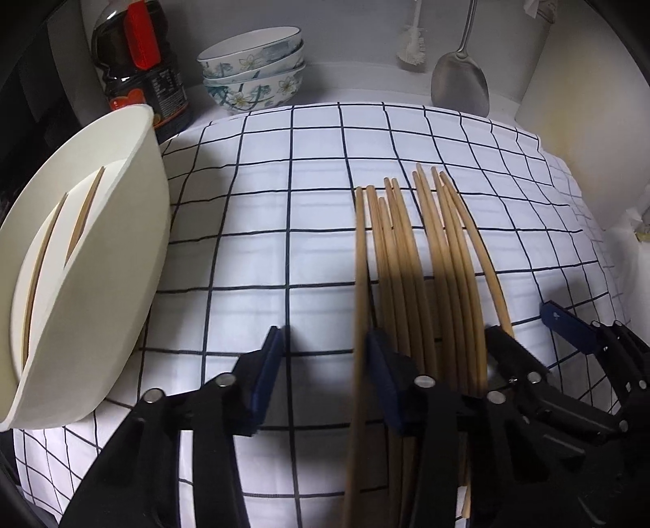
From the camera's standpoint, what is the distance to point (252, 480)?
0.09m

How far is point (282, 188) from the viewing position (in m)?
0.18

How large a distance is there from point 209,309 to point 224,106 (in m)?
0.22

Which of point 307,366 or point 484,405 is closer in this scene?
point 484,405

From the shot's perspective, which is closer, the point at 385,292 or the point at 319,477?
the point at 319,477

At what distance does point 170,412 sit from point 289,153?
8.06 inches

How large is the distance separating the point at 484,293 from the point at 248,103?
273 mm

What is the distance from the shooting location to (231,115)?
0.24m

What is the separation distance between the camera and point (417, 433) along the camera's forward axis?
62mm

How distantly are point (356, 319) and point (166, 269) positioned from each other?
0.13 m

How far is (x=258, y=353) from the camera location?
95 mm

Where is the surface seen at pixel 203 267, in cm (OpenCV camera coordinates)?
(-7.8, -0.3, 14.7)

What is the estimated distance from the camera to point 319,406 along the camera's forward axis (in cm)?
11.2

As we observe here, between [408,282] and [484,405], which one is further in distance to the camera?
[408,282]

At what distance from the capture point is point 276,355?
105 millimetres

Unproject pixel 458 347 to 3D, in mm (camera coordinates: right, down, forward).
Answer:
(75, 43, 122)

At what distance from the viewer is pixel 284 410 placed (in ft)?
0.36

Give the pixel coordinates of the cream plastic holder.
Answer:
(101, 284)
